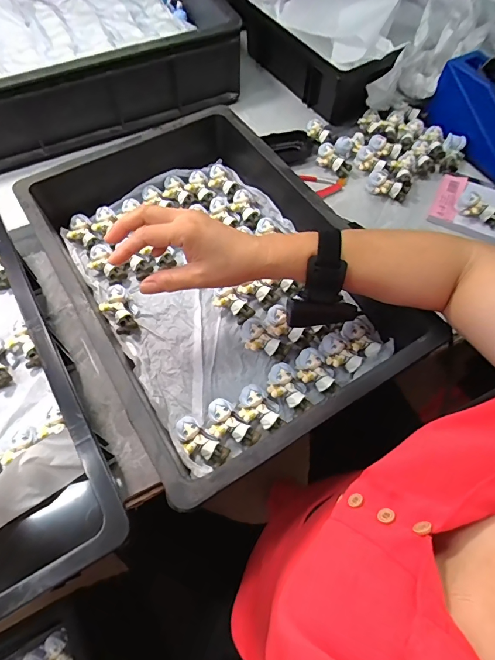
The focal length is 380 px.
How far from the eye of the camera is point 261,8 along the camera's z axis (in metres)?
0.669

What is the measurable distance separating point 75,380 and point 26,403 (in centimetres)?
5.6

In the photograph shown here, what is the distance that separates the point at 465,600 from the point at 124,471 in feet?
1.042

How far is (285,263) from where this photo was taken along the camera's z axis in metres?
0.360

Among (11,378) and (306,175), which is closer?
(11,378)

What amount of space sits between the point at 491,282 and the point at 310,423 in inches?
7.78

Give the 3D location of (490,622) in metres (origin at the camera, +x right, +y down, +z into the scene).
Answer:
(0.120, 0.145, 0.183)

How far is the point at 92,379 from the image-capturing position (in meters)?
0.445

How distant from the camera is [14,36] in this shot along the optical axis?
0.667 meters

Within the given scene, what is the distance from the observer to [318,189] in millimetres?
604

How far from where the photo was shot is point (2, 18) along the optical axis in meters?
0.673

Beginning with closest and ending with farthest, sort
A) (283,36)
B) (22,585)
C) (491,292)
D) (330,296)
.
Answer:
(22,585) < (491,292) < (330,296) < (283,36)

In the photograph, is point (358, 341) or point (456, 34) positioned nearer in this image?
point (358, 341)

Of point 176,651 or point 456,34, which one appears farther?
point 456,34

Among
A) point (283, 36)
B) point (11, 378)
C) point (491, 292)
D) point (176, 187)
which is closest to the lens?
point (491, 292)

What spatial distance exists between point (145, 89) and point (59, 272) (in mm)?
394

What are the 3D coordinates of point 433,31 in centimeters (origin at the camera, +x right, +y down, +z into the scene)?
(27.9, -44.8, 58.5)

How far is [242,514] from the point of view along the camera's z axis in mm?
596

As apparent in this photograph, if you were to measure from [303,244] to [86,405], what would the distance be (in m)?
0.302

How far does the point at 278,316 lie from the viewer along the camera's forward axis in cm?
45.9

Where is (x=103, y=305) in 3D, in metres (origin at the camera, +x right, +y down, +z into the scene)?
(-0.178, -0.030, 0.466)

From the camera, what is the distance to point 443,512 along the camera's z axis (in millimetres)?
234

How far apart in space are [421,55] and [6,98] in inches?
24.19
